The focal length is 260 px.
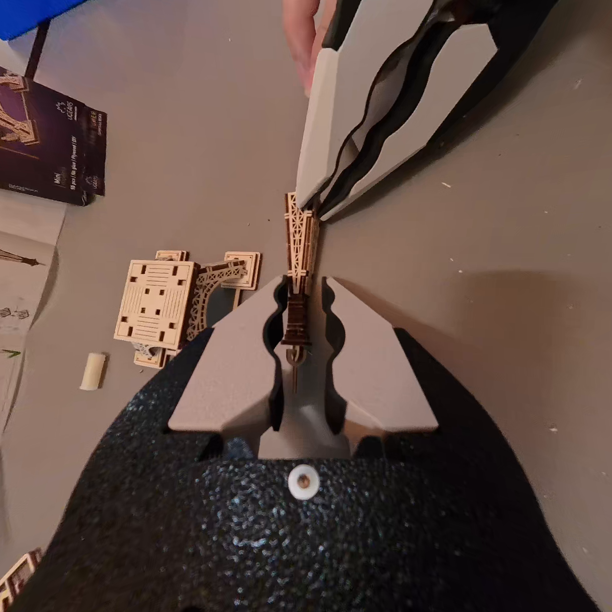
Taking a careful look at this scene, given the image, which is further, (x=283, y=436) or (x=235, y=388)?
(x=283, y=436)

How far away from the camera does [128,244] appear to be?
206mm

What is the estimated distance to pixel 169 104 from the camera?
220mm

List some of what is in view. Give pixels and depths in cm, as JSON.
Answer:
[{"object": "small pale cylinder", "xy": [92, 371], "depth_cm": 18.4}, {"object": "grey table", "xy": [463, 298], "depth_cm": 13.3}]

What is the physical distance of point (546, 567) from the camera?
0.141ft

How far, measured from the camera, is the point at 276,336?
0.105 m

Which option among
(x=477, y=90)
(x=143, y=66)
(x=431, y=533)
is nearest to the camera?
(x=431, y=533)

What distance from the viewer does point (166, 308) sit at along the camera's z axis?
13.8 centimetres

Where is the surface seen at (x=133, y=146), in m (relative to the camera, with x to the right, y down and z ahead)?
(-0.150, -0.139, 0.223)

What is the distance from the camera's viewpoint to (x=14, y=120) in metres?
0.196

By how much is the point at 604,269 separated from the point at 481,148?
8.4 centimetres

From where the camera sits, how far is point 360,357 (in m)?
0.083

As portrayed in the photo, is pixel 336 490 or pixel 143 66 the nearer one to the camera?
pixel 336 490

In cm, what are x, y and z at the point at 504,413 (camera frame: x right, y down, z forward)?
(9.3, 5.0, 12.0)

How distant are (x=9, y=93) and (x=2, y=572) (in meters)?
0.355

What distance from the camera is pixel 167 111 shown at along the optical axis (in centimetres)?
21.9

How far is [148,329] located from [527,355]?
0.191m

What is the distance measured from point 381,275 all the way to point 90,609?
0.478 ft
